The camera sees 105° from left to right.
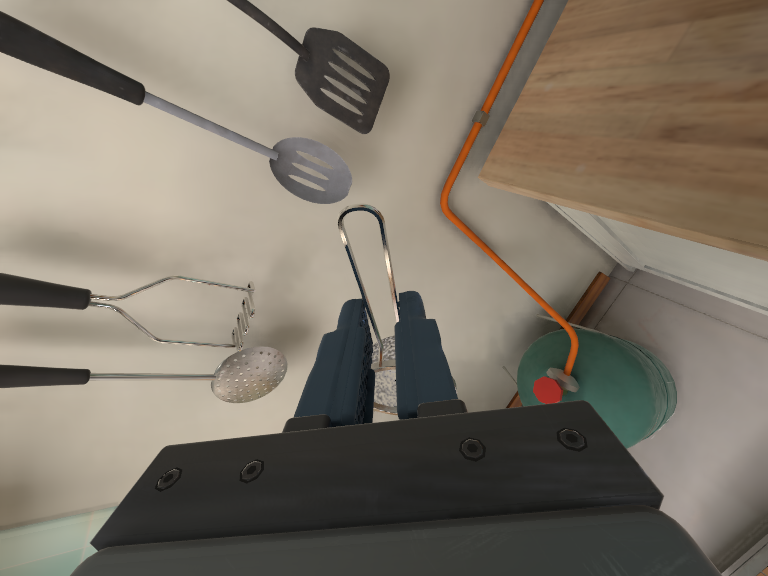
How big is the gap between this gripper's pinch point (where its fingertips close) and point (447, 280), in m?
0.52

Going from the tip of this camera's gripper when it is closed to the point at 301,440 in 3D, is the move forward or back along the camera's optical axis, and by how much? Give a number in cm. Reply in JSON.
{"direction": "back", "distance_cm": 8.9}

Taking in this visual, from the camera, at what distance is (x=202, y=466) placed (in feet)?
0.20

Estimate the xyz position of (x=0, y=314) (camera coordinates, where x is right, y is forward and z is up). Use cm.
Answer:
(-40.6, 31.3, -2.8)

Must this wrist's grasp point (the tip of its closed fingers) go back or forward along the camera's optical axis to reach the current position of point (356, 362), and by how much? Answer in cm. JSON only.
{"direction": "back", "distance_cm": 5.1}

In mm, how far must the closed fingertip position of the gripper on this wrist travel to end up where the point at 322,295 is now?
368

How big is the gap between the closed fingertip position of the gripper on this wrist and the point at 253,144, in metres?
0.26

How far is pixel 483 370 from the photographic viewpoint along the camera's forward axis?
3.098 feet

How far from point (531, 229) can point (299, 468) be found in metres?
0.78

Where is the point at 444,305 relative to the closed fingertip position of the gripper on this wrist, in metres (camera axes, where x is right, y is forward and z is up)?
(0.140, 0.535, -0.025)

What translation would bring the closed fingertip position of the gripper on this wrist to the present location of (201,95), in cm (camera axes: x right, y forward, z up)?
(-19.3, 16.0, 21.9)

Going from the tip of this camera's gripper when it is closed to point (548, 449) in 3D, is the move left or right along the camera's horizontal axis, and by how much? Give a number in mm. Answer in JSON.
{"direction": "right", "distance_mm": 29}

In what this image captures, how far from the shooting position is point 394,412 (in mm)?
225

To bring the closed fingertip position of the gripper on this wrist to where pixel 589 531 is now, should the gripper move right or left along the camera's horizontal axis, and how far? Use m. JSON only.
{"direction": "right", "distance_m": 0.028}

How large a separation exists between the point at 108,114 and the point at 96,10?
0.262 feet

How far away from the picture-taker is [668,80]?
1.069 ft

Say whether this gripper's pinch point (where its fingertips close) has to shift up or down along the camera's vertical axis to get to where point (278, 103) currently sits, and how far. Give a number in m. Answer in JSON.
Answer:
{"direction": "up", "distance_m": 0.234}

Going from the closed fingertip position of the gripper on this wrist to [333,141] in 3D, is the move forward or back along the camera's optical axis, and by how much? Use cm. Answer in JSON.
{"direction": "forward", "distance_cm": 24.7}

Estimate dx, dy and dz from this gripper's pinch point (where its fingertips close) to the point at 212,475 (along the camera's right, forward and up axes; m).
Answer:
(-0.035, -0.093, -0.022)

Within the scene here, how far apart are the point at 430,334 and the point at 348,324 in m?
0.04
